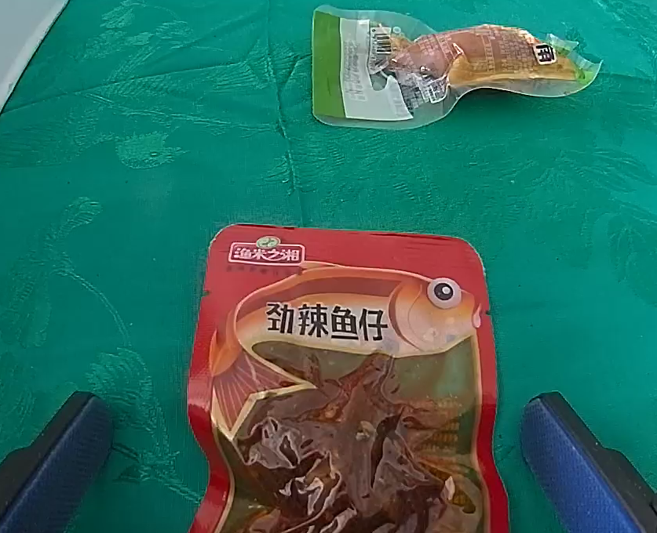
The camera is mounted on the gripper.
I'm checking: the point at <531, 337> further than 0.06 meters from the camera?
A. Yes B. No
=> A. Yes
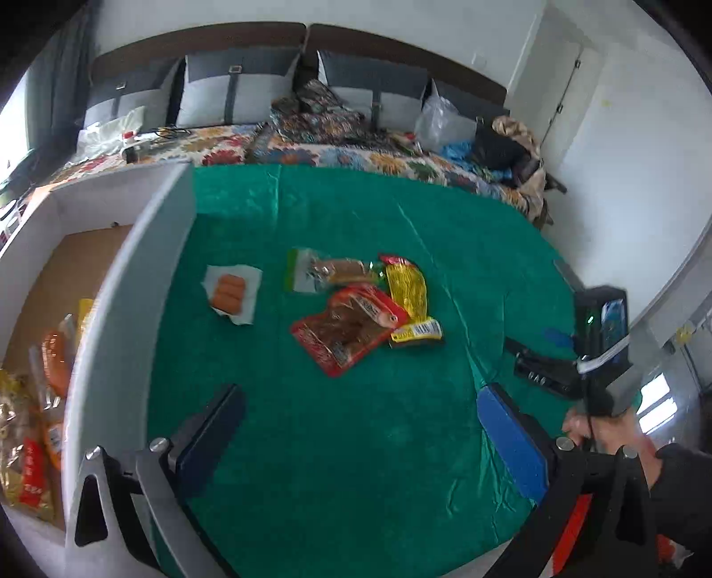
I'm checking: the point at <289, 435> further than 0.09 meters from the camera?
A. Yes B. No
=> A. Yes
